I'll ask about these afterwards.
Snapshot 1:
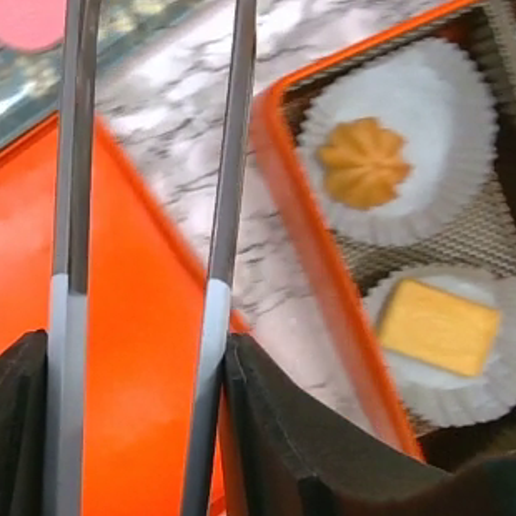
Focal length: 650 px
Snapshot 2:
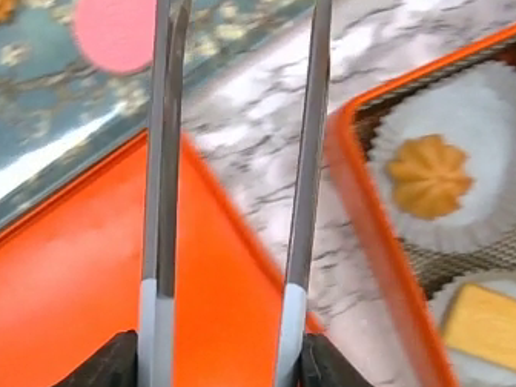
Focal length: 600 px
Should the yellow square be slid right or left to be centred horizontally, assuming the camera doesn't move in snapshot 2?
left
